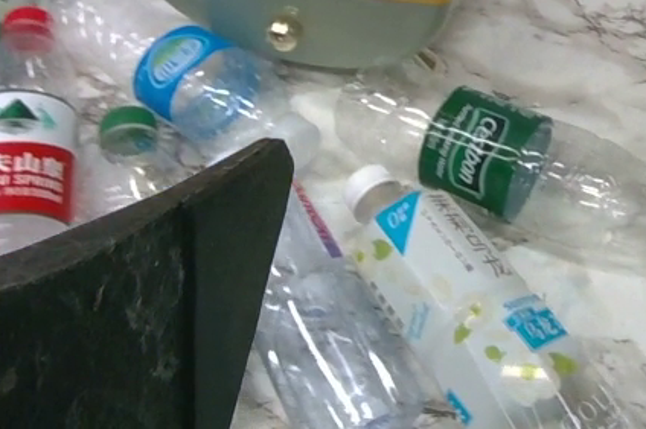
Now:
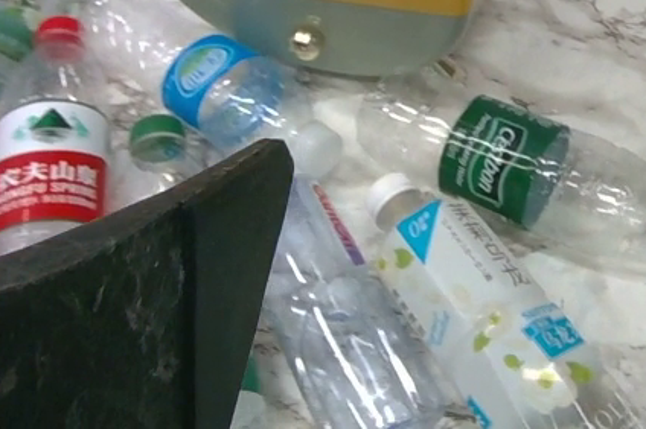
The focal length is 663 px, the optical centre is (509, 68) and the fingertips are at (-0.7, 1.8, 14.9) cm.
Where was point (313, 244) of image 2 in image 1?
[289, 237]
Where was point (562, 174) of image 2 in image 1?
[545, 164]
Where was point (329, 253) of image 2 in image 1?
[305, 246]
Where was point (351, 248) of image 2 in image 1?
[327, 241]
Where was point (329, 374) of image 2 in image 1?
[304, 371]
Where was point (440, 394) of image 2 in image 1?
[419, 390]
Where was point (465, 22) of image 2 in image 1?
[446, 12]
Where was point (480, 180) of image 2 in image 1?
[461, 171]
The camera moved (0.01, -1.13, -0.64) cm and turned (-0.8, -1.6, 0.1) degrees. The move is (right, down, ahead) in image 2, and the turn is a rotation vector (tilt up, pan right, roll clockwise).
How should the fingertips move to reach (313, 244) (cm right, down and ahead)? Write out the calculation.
Same point in image 1: (289, 237)
Lens distortion: small
Without the rotation = (289, 237) rotated by (0.8, 1.6, -0.1) degrees = (310, 226)
Shift in y = 226 - 244 = -18 px
Pixels from centre = 226 - 68 = 158 px
Depth = (focal length * move down - pixels from centre * move ahead) / shift = (663 * (-1.13) - 158 * (-0.64)) / (-18) = (-749.19 - (-101.12)) / (-18) = -648.07 / (-18) = 36.0 cm
Right of the camera = (x - centre x) * depth / focal length = (313 - 509) * 36.0 / 663 = -10.6 cm
Down from the camera = (y - centre y) * depth / focal length = (244 - 68) * 36.0 / 663 = 9.6 cm
From the fingertips = (right, down, depth) - fingertips = (-10.6, 9.6, 36.0) - (-0.7, 1.8, 14.9) = (-9.9, 7.8, 21.1) cm
Would the fingertips close on that exact spot? no
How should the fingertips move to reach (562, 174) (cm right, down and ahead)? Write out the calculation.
Same point in image 1: (545, 164)
Lens distortion: small
Without the rotation = (545, 164) rotated by (0.8, 1.6, -0.1) degrees = (564, 155)
Shift in y = 155 - 174 = -19 px
Pixels from centre = 155 - 68 = 87 px
Depth = (focal length * move down - pixels from centre * move ahead) / shift = (663 * (-1.13) - 87 * (-0.64)) / (-19) = (-749.19 - (-55.68)) / (-19) = -693.51 / (-19) = 36.5 cm
Right of the camera = (x - centre x) * depth / focal length = (562 - 509) * 36.5 / 663 = 2.9 cm
Down from the camera = (y - centre y) * depth / focal length = (174 - 68) * 36.5 / 663 = 5.8 cm
From the fingertips = (right, down, depth) - fingertips = (2.9, 5.8, 36.5) - (-0.7, 1.8, 14.9) = (3.6, 4.0, 21.6) cm
Would the fingertips close on that exact spot? no
